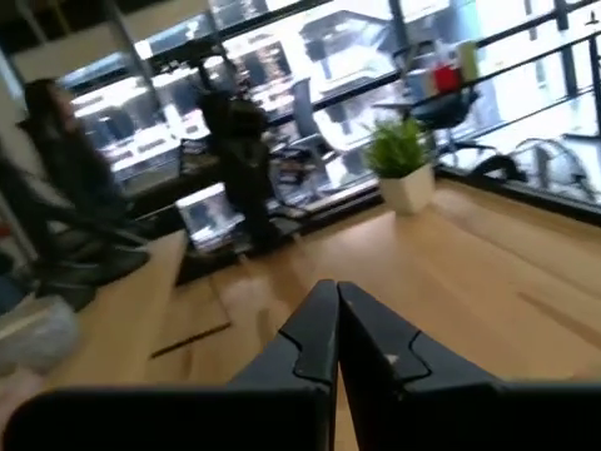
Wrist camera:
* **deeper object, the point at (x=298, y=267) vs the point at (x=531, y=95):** The point at (x=531, y=95).
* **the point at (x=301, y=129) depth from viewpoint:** 139.6 in.
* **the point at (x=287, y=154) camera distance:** 24.3 in.
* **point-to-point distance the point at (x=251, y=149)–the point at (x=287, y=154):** 2.4 in.
